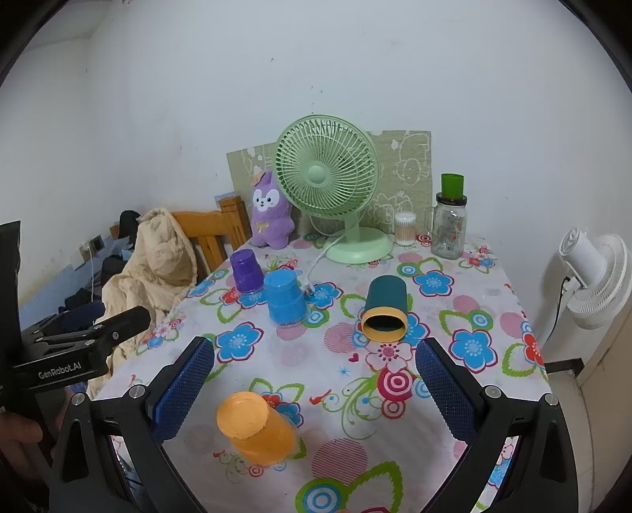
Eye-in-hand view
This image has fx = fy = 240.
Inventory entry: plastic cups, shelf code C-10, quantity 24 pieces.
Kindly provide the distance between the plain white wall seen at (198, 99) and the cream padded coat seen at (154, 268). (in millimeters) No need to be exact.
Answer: ~589 mm
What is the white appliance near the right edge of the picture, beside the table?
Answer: Fan
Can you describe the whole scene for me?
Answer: A table with a colourful flower-patterned cloth stands against a white wall, holding several cups, a fan, a jar and a purple plush toy. Dark gripper jaws reach in from the bottom, and a wooden chair draped with cream fabric is on the left. Another fan stands on the right.
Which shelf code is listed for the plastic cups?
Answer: The plastic cups are listed under shelf code C-10.
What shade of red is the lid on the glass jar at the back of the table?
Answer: Green
